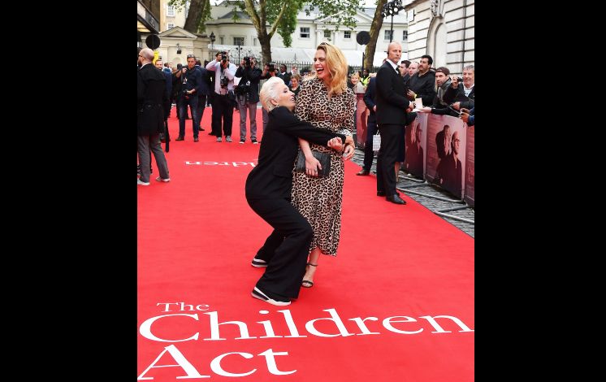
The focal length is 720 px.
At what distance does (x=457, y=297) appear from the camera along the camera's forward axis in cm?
559

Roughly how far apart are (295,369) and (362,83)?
20252 mm

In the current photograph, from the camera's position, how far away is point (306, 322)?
194 inches

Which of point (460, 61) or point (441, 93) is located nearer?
point (441, 93)

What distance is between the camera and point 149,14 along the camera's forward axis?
3383 cm

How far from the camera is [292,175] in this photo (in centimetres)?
558

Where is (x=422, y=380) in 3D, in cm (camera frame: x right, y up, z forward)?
(65, -104, 395)

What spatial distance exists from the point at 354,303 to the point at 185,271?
1.66 m

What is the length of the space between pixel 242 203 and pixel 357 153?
24.1 feet

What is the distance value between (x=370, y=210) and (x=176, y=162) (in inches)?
223

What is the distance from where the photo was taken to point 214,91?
17443 millimetres

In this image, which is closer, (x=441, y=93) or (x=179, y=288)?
(x=179, y=288)

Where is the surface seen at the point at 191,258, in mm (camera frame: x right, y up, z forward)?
(-1044, -627, 6744)

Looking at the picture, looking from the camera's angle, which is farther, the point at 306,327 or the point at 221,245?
the point at 221,245

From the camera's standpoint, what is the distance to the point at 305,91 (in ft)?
18.2

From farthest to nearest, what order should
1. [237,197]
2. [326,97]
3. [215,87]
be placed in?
[215,87] > [237,197] > [326,97]

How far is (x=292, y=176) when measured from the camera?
18.4ft

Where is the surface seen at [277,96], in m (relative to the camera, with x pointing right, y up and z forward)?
(-0.19, 0.71, 5.40)

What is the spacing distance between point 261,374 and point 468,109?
22.5ft

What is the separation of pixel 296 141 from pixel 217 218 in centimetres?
344

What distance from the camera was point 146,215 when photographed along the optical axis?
28.8 feet

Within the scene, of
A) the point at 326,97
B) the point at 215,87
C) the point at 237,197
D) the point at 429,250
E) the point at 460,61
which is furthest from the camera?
the point at 460,61

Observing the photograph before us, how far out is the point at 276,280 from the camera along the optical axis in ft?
17.5
